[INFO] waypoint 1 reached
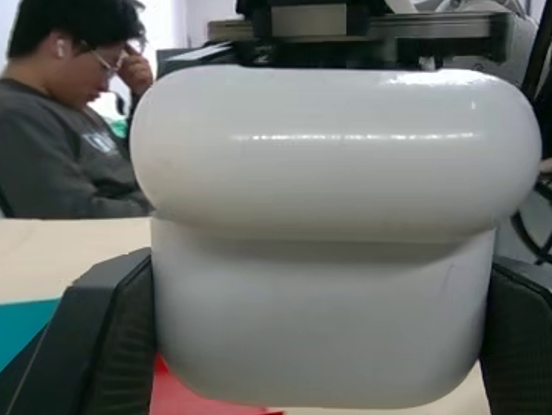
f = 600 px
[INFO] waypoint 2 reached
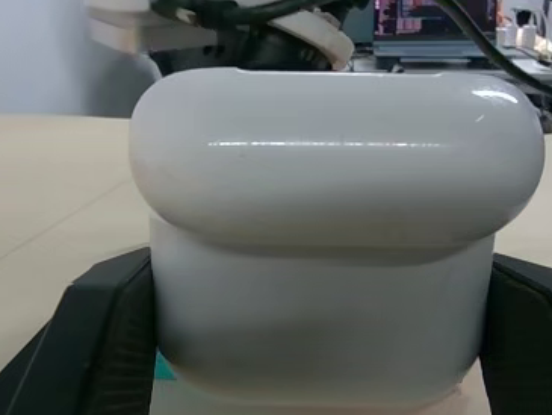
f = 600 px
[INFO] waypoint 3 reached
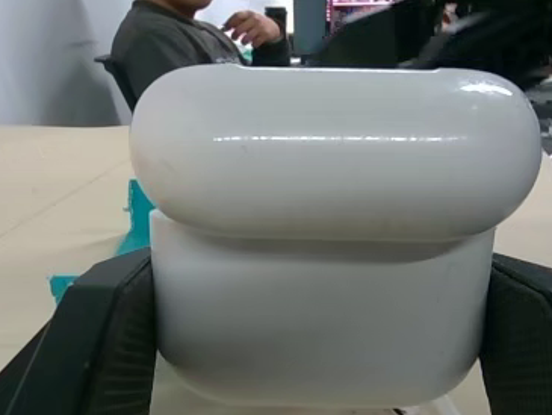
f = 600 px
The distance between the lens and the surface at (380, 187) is 8 centimetres.
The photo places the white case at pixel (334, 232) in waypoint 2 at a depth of 8 centimetres.
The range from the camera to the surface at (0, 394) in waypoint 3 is 6 centimetres.
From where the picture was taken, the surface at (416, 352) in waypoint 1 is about 8 centimetres away.
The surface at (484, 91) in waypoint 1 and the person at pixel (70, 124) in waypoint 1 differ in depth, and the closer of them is the surface at (484, 91) in waypoint 1.
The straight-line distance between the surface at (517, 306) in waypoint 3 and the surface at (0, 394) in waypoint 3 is 7 centimetres.
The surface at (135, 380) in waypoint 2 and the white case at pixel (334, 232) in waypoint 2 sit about 3 centimetres from each other.
